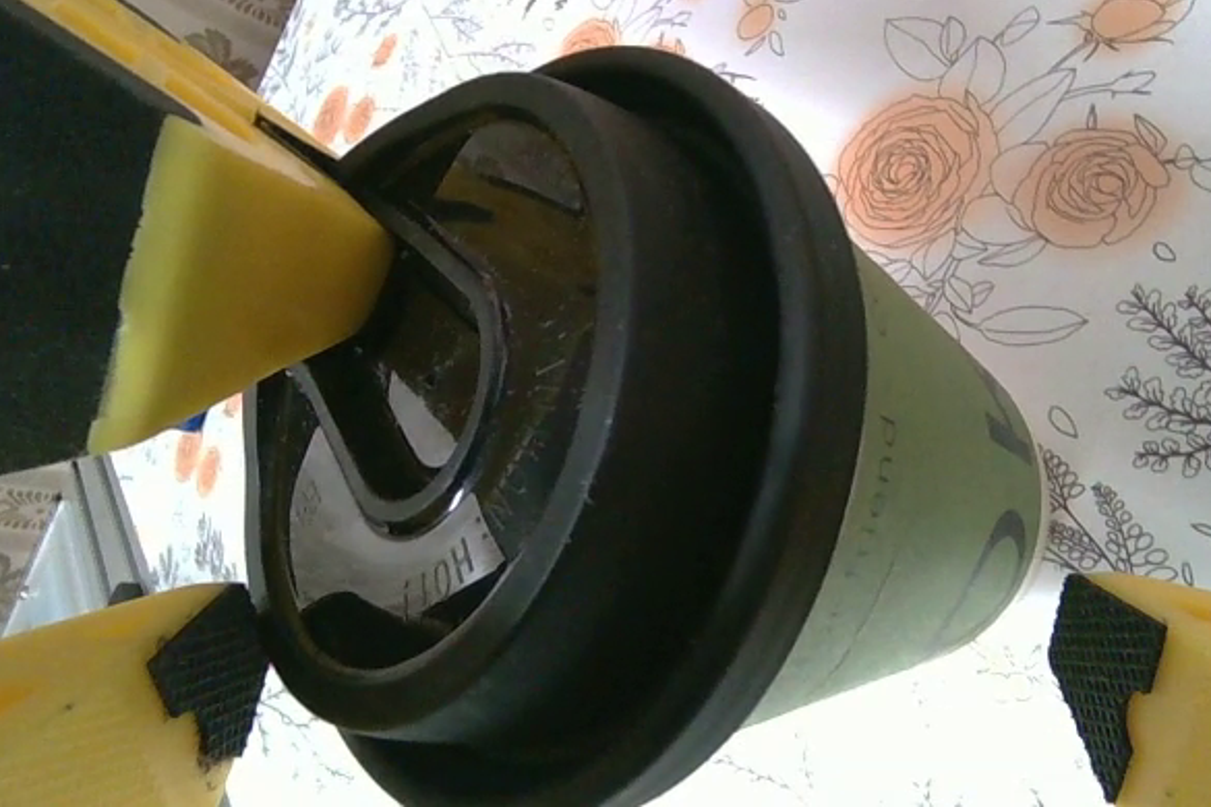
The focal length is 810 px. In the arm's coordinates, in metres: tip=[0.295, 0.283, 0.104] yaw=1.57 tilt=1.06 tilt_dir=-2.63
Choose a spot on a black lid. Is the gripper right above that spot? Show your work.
Black lid: pixel (626, 301)
Spot straight below the gripper: (662, 617)
Gap right in the picture ≈ 0.024 m (as if seen from straight overhead; perspective puts the point's pixel left of the landing spot)
Gap up in the picture ≈ 0.021 m
Picture right, in the arm's axes = (cos(yaw), sin(yaw)) = (cos(1.57), sin(1.57)) = (0.001, 1.000)
Picture up, in the arm's axes = (-sin(yaw), cos(yaw)) = (-1.000, 0.001)
Move = gap right * picture right + gap up * picture up = 0.024 * (0.001, 1.000) + 0.021 * (-1.000, 0.001) = (-0.021, 0.024) m
New position = tip + move = (0.295, 0.283) + (-0.021, 0.024) = (0.274, 0.307) m
Length of the move = sqrt((-0.021)^2 + 0.024^2) = 0.032 m
Lined up (within 0.02 m)? 0.032 >= 0.02, so no
